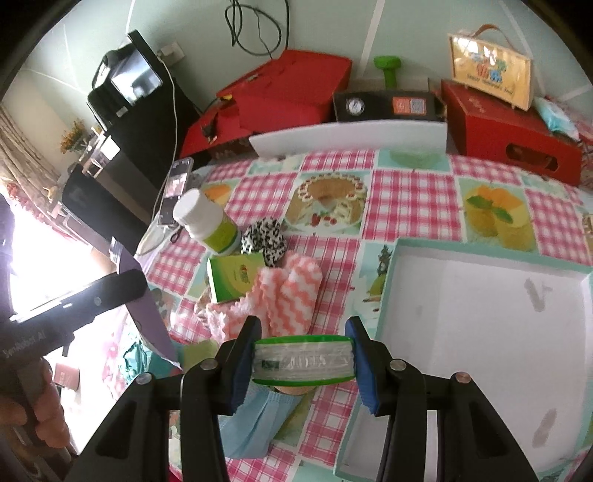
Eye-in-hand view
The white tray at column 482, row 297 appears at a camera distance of 17 cm.
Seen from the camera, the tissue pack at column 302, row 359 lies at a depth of 9 cm.
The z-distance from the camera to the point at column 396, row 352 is 18 cm.
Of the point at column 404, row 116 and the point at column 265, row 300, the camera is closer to the point at column 265, row 300.
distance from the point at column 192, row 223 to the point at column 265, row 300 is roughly 14 cm
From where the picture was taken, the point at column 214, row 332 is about 22 cm away.
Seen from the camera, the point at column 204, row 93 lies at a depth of 63 cm.
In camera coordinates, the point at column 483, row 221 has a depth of 21 cm.
